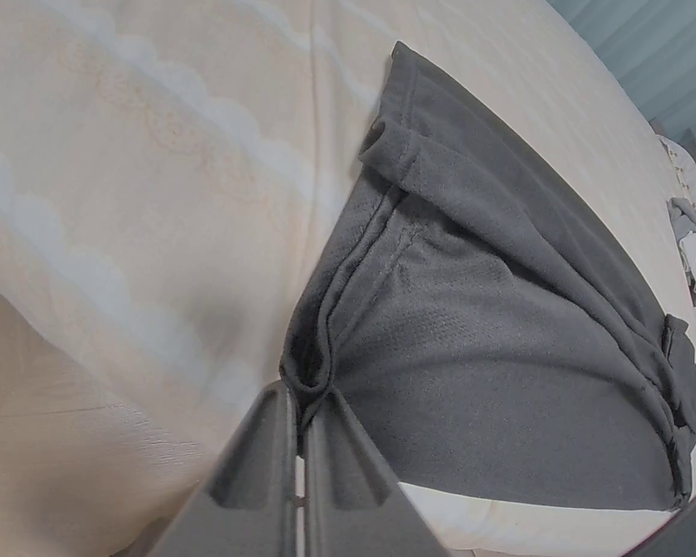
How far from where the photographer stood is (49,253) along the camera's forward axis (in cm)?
7.3

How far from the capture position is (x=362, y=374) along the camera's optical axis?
109 millimetres

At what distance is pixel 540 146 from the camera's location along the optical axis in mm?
232

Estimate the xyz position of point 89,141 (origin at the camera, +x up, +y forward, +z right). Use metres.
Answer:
(0.044, 0.077, -0.087)

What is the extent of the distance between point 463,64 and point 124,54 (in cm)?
23.7

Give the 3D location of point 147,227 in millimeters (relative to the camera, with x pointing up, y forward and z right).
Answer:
(14, 85, -62)

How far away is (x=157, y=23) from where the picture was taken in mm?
96

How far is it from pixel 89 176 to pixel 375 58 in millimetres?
163

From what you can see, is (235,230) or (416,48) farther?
(416,48)

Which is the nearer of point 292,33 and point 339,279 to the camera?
point 339,279

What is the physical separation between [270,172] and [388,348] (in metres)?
0.076

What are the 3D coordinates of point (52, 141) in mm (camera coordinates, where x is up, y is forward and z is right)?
(43, 71, -99)

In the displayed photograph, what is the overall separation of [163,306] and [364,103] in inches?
5.04

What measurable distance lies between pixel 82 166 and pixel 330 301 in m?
0.096

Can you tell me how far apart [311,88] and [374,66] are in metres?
0.054

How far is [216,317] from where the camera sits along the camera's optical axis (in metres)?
0.092

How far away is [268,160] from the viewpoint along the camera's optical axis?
0.355 ft

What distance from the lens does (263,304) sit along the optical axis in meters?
0.098

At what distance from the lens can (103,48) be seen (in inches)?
3.22

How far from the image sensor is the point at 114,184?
0.081m

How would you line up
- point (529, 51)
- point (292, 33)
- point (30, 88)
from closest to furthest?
1. point (30, 88)
2. point (292, 33)
3. point (529, 51)

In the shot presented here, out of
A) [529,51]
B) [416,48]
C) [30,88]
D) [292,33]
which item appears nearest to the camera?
[30,88]

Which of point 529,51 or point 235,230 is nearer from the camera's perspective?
point 235,230
